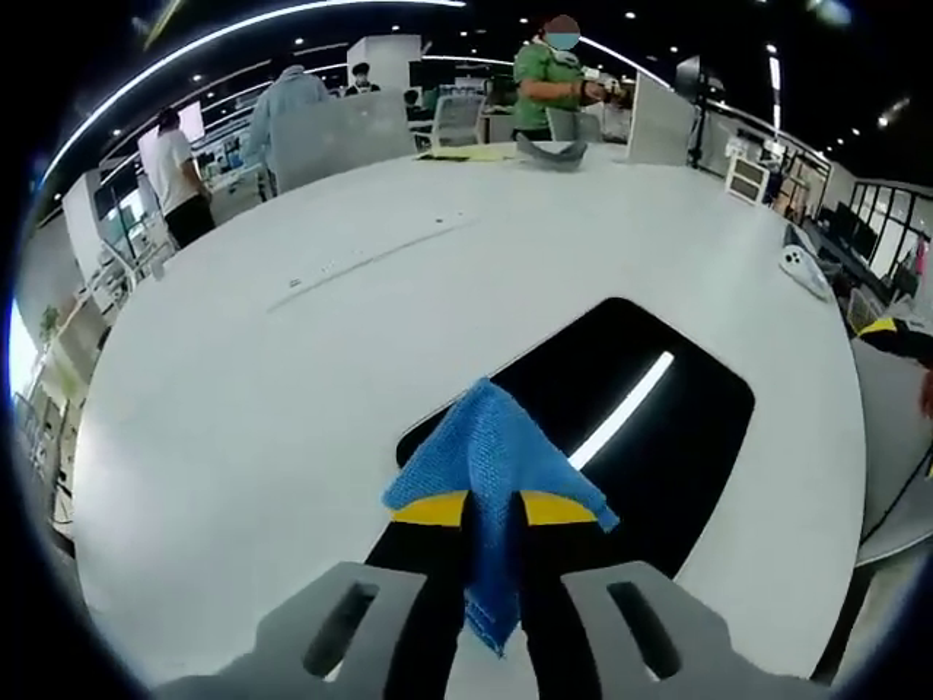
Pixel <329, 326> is zero centimetres above the table.
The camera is sixteen centimetres above the table.
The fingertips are three centimetres off the table.
